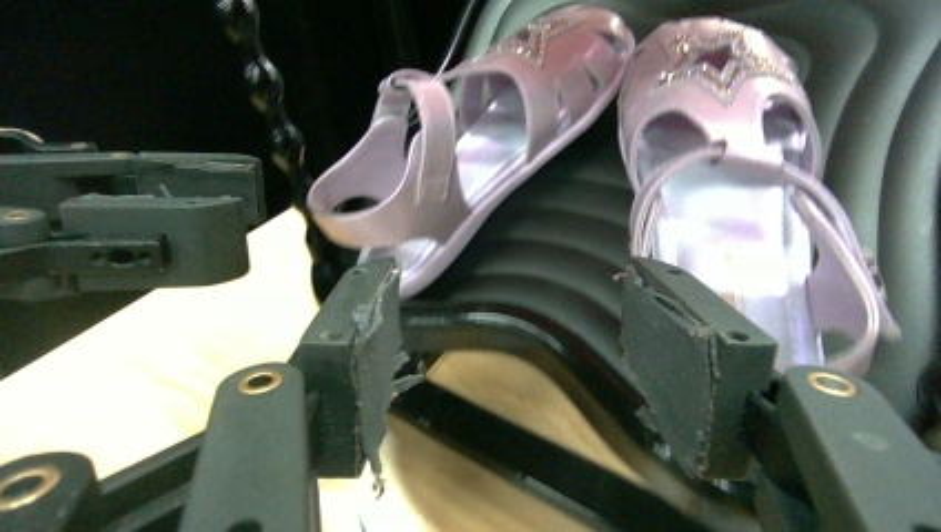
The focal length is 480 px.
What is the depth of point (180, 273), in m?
0.11
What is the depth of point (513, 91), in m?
0.25
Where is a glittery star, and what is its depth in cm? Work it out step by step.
Location: (717, 60)
Endpoints: (671, 66), (788, 66)
Span in the image = 788 - 671 = 117 px
Actual span ≈ 4.3 cm
Depth = focal length * actual span / span in the image = 480 * 4.3 / 117 = 17.6 cm
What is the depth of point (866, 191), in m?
0.19
